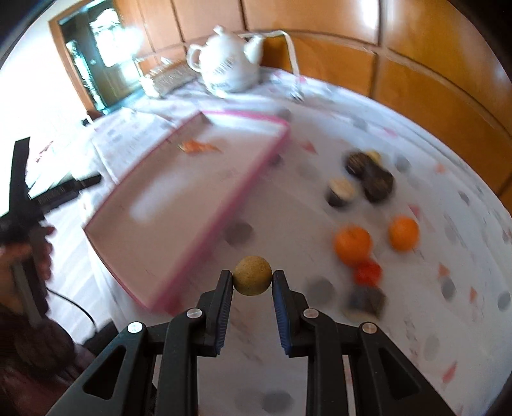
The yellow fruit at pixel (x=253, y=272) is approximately 2.3 centimetres in width.
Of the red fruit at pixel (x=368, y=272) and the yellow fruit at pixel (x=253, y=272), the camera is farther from the red fruit.
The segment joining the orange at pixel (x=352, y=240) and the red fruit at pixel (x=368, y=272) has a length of 3.5 centimetres.
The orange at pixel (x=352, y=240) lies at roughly 16.7 centimetres from the camera.
